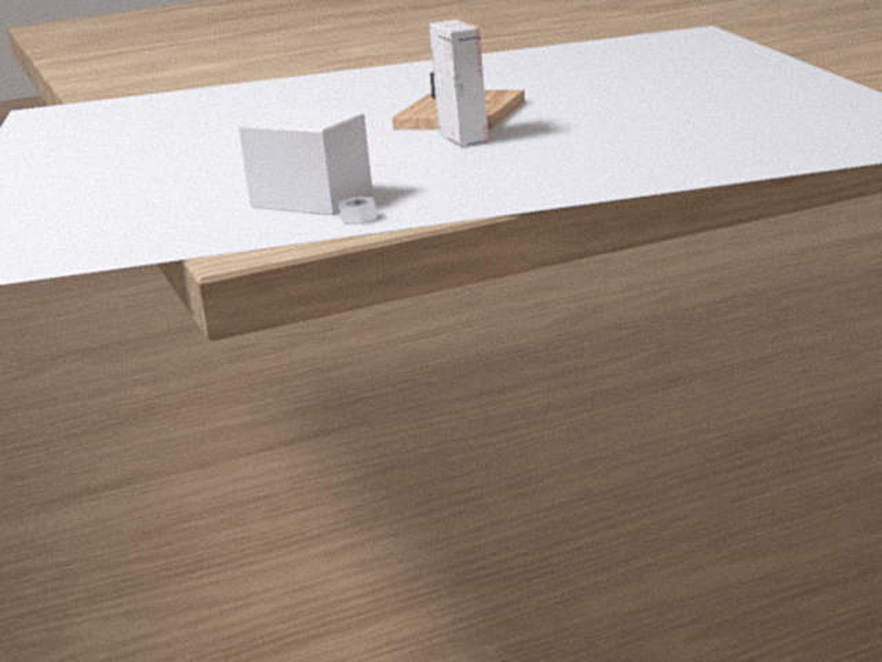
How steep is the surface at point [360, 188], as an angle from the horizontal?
90°.
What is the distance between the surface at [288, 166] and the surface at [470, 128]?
134 millimetres.
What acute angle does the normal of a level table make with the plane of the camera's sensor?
22°.
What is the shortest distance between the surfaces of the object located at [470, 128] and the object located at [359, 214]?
120 millimetres.
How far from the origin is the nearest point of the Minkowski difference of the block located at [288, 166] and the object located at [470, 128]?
90 millimetres.
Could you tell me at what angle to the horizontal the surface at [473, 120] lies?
90°.
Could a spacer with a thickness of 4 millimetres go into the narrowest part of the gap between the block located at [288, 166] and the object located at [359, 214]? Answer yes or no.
Yes.
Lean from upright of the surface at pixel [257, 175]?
0°.
